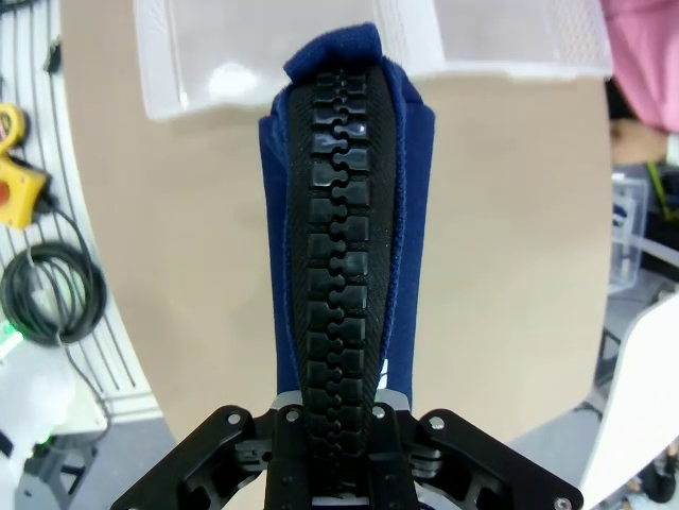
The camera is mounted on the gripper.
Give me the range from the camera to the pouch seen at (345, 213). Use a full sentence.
Along the camera's viewing axis, the pouch seen at (345, 213) is 8 centimeters out.

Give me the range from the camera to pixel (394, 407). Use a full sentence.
Along the camera's viewing axis, pixel (394, 407) is 11 centimeters out.

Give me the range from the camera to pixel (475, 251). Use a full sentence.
Along the camera's viewing axis, pixel (475, 251) is 39 centimeters out.

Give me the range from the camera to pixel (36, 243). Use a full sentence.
Along the camera's viewing axis, pixel (36, 243) is 41 centimeters out.

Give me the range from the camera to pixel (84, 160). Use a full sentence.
Along the camera's viewing axis, pixel (84, 160) is 29 centimeters out.

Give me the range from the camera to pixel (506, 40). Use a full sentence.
Along the camera's viewing axis, pixel (506, 40) is 33 centimeters out.

